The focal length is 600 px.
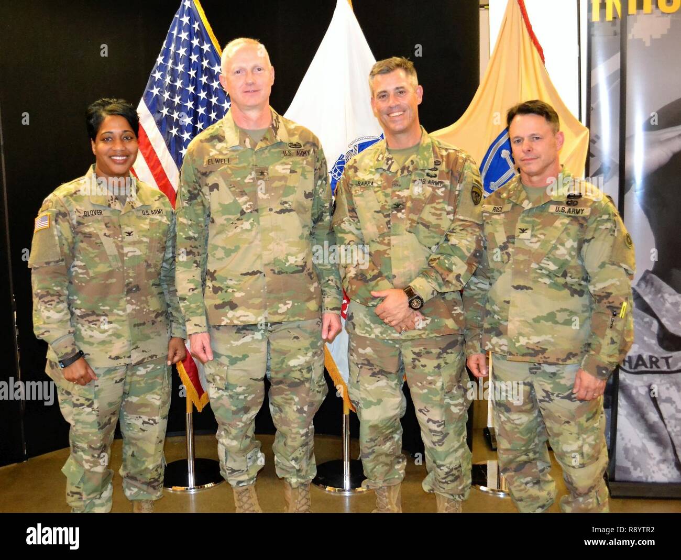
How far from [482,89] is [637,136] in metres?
0.88

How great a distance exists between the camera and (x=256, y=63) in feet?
7.62

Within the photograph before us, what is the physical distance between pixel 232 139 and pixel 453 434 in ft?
4.82

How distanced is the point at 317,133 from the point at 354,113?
238 millimetres

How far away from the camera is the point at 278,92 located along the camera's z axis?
4.02 meters

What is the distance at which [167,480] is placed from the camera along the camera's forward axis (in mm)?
3420

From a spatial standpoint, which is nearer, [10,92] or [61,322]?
[61,322]

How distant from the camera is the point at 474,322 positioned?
247 centimetres

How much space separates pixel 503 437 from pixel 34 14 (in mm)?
3580

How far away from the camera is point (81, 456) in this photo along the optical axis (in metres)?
2.37

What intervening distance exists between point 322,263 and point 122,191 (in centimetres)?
86

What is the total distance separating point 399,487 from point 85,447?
1.28 metres

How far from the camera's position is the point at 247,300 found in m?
2.37

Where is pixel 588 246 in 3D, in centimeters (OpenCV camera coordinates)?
(92, -12, 224)

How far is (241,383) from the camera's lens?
7.80 ft

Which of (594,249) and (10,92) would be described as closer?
(594,249)

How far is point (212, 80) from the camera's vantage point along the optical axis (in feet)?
11.3

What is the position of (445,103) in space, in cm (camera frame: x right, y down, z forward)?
(65, -109, 372)

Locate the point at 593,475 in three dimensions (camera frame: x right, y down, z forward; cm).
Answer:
(96, 74, 229)

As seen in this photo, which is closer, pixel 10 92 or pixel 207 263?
pixel 207 263

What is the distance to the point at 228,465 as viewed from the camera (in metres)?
2.40
